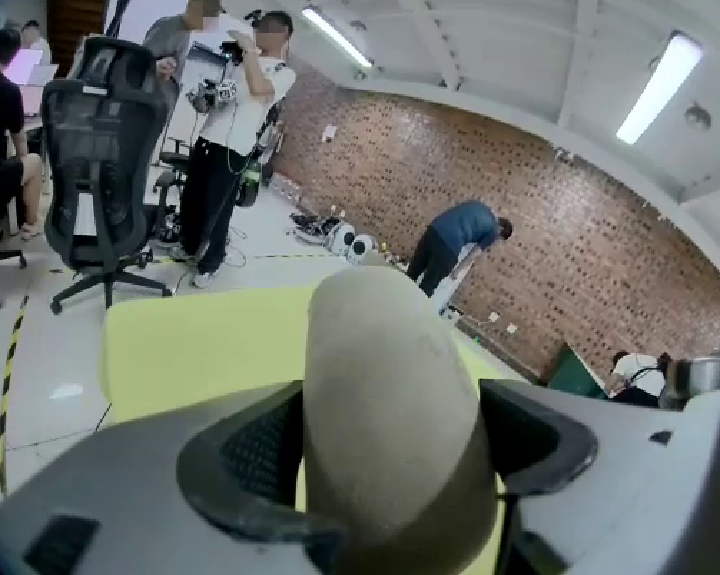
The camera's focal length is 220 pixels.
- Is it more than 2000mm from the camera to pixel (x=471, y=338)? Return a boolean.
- true
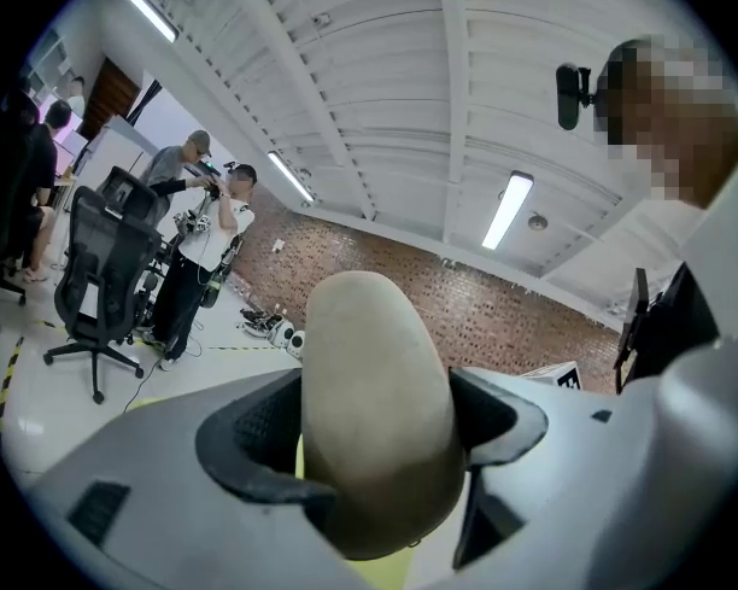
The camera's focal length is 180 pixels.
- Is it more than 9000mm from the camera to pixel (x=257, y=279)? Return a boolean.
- false
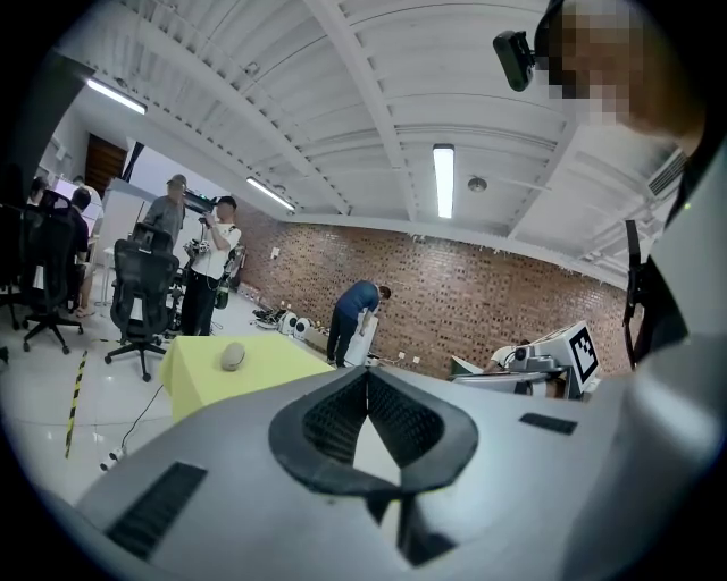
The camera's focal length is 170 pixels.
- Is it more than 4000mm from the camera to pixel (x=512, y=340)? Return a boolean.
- false
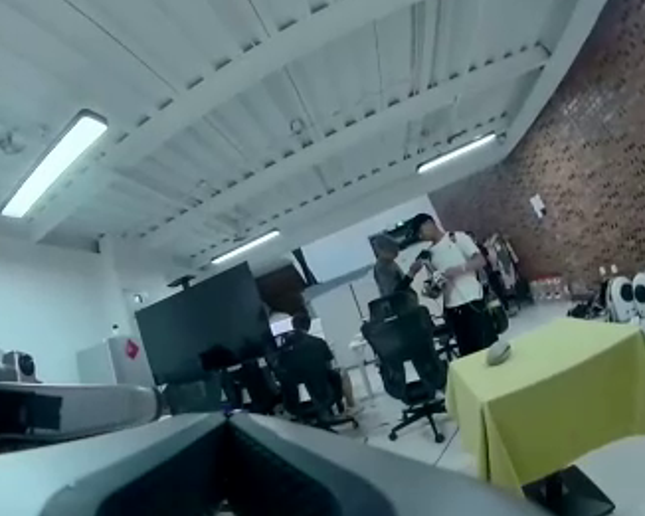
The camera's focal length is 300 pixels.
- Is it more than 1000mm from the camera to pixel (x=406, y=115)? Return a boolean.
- true
